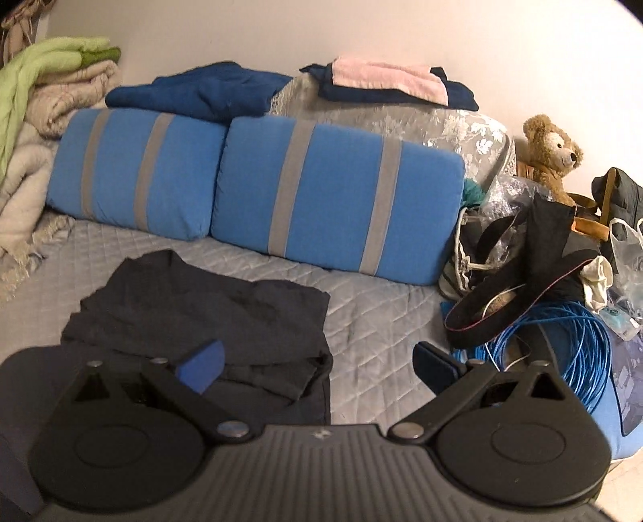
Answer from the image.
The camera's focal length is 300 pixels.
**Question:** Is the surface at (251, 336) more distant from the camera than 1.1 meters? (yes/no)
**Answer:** no

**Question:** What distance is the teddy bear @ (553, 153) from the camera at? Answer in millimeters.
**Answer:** 656 millimeters

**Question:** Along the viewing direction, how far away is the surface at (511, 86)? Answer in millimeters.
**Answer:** 708 millimeters

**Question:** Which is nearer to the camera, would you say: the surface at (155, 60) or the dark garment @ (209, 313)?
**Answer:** the dark garment @ (209, 313)

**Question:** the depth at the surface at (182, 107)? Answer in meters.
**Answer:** 0.643 meters

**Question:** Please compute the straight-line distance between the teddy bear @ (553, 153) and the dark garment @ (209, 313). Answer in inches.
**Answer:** 39.7 inches

